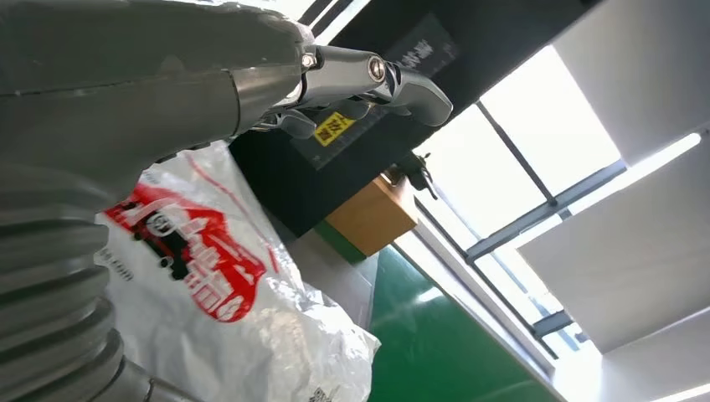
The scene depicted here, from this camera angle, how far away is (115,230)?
0.207 metres

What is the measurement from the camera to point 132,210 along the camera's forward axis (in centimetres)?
21.2
